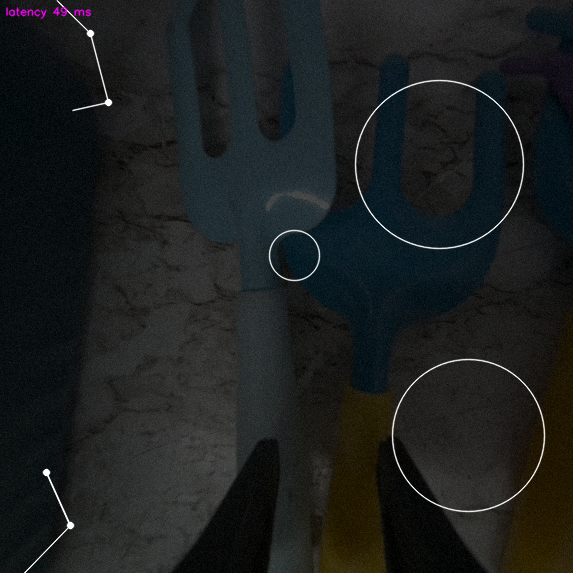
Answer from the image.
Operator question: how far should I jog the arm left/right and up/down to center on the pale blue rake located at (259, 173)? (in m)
It needs 0.024 metres left and 0.069 metres up.
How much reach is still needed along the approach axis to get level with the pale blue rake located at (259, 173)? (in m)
0.048 metres ahead.
